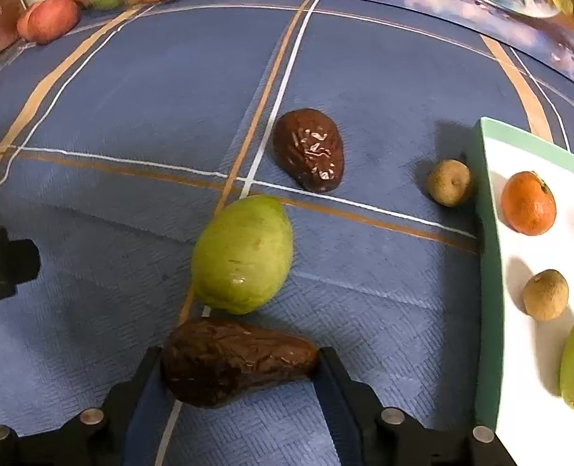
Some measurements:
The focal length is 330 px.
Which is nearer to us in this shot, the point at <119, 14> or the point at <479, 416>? The point at <479, 416> is the nearer one.
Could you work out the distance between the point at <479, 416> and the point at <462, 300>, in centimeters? 5.5 centimeters
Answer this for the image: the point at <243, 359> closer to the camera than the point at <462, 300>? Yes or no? yes
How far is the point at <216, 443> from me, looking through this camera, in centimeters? Maybe 10.7 centimeters.
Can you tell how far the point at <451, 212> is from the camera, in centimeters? Its depth is about 16.0 centimeters.
